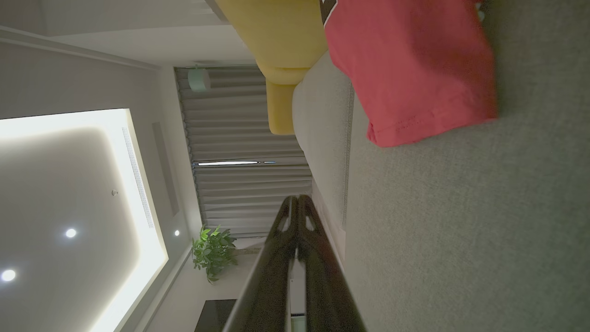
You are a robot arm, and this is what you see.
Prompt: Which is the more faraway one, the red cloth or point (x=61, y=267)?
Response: point (x=61, y=267)

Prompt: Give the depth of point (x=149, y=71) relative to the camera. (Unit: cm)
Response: 305.7

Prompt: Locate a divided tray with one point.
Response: Not found.

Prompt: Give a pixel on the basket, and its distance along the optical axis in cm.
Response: No basket in this image.

